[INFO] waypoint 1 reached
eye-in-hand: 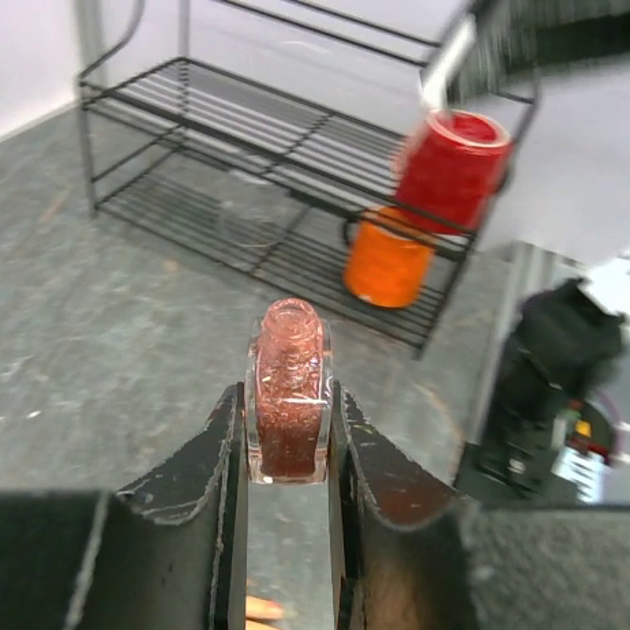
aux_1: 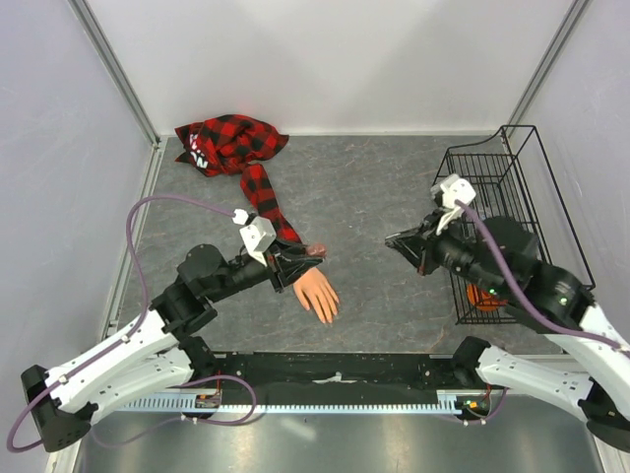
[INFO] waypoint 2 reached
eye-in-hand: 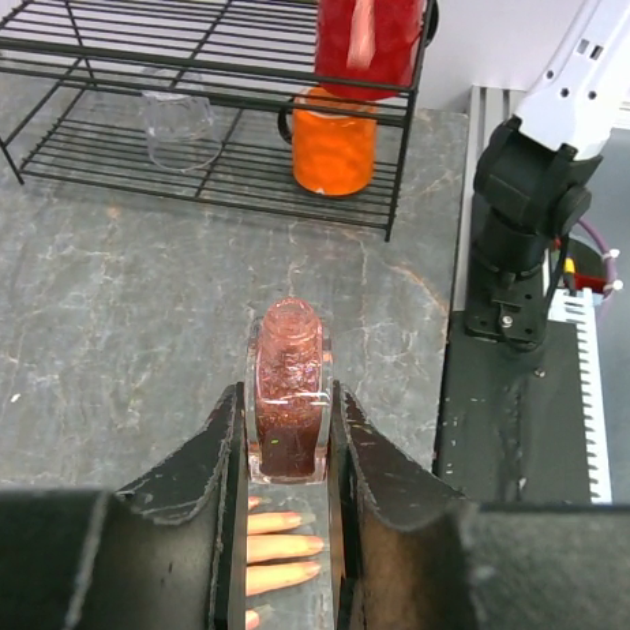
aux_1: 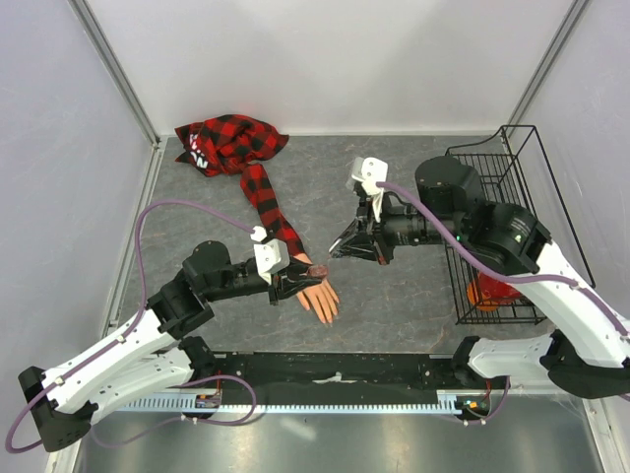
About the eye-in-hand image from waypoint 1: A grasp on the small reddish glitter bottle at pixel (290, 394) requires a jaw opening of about 1.9 cm.
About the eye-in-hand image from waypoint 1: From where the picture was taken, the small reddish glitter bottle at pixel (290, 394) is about 12.1 cm away.
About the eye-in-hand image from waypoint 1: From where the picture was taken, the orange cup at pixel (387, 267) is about 57.4 cm away.
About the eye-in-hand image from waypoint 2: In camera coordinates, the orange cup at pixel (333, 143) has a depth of 52.5 cm.
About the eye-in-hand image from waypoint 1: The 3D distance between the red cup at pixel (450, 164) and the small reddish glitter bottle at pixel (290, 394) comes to 39.5 cm.
